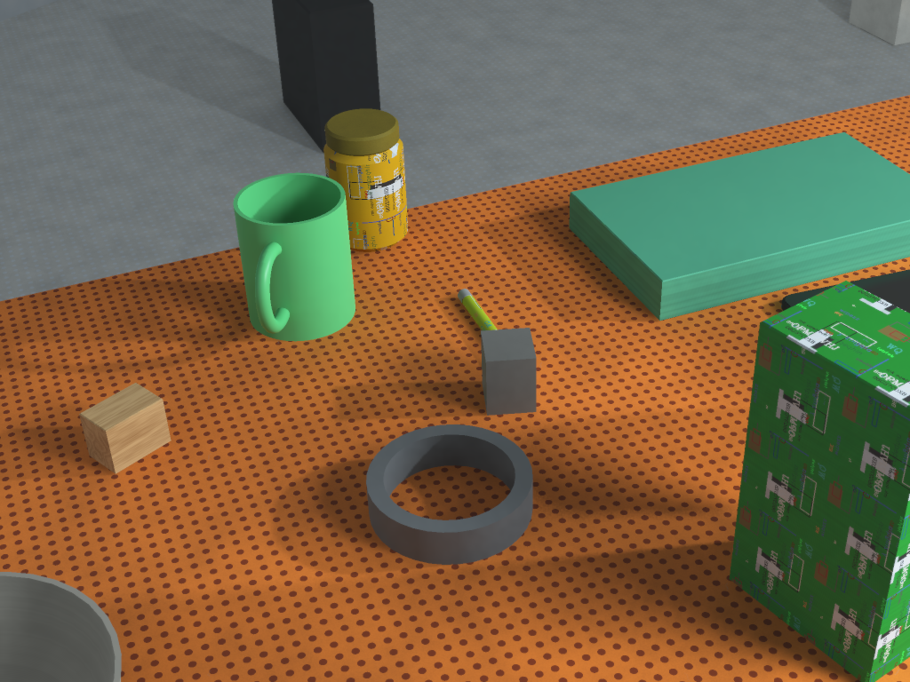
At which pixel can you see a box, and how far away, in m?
(747,223), 0.957 m

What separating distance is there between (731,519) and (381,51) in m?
2.499

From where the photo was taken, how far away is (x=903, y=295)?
3.003 ft

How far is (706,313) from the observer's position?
91.9cm

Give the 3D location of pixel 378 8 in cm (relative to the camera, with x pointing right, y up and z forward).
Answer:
(-19.8, 85.6, 333.0)

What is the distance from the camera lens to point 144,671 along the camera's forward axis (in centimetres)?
66.1

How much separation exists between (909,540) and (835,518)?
36 mm

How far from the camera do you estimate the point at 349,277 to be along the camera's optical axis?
0.912 m

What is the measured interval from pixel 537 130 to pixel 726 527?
6.660 ft

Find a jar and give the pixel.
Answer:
(369,176)

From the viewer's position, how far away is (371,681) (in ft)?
2.135

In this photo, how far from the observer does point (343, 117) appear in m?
0.980

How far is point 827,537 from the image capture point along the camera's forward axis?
0.622m

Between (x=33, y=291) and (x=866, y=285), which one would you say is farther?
(x=33, y=291)

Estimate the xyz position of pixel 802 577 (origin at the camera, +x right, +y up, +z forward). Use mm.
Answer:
(174, -119, 648)

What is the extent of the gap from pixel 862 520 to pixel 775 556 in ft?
0.239

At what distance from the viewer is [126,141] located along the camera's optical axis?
2.713m

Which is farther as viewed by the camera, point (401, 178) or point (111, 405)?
point (401, 178)

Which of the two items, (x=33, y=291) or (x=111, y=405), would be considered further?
(x=33, y=291)
